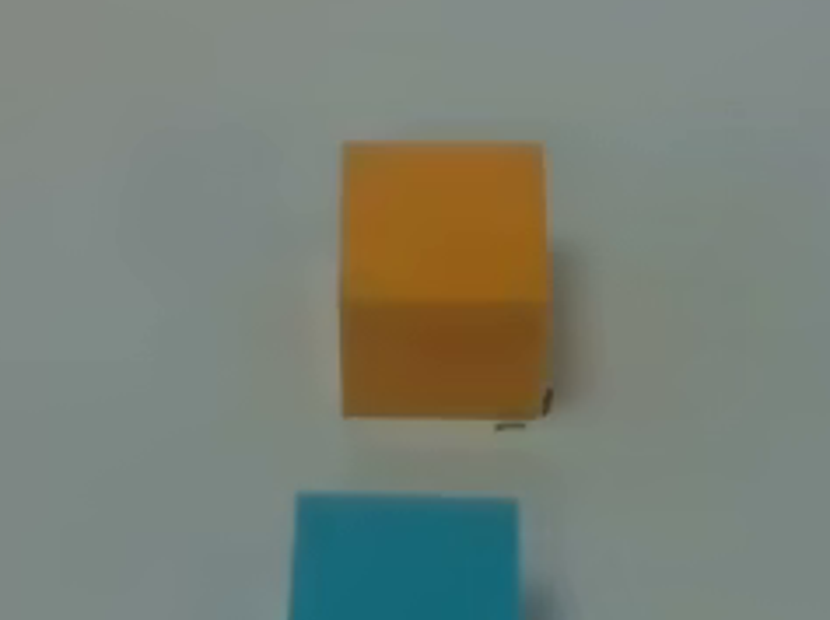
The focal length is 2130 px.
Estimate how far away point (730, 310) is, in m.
0.461
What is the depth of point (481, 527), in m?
0.379
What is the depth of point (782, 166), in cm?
48.4
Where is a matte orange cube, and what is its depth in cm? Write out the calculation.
Pixel: (446, 222)
Endpoints: (444, 145), (444, 415)
Size in the image = 415 - 145 = 270 px
Real size ~ 5.4 cm
Depth = focal length * real size / size in the image = 2130 * 5.4 / 270 = 42.6 cm
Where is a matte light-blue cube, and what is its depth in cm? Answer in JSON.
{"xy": [407, 579], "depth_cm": 37.3}
